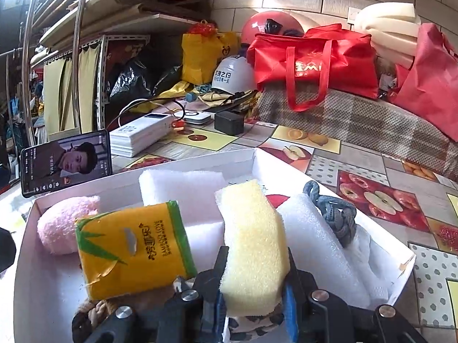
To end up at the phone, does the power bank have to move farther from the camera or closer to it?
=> Closer.
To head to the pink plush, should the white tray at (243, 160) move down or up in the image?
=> Down.
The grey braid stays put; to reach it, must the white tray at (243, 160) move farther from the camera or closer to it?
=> Closer.
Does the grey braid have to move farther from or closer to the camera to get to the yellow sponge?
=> Closer.
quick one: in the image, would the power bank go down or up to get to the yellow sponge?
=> Down.
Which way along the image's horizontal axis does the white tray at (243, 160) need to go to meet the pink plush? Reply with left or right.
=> Left.
